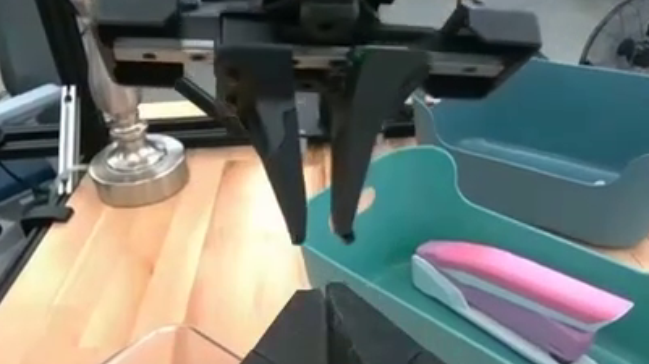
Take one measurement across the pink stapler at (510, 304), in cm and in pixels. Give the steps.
Real span ~ 15.2 cm
Endpoints: (413, 260), (593, 342)
Span in pixels = sqrt((593 - 413)**2 + (342 - 260)**2) = 198 px
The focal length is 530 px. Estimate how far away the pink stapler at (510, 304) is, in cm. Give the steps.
Depth = focal length * real span / span in pixels = 530 * 15.2 / 198 = 40.7 cm
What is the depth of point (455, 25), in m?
0.217
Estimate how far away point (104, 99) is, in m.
0.621
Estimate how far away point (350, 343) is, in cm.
7.8
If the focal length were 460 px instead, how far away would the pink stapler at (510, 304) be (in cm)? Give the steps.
Depth = focal length * real span / span in pixels = 460 * 15.2 / 198 = 35.3 cm
